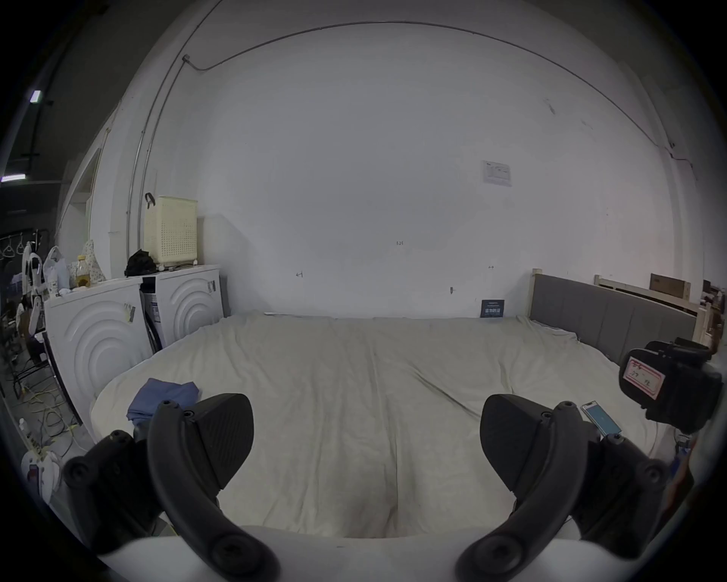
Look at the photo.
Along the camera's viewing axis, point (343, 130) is 1178 mm out.
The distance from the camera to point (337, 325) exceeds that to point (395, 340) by 197 mm.
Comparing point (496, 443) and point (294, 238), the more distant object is point (294, 238).
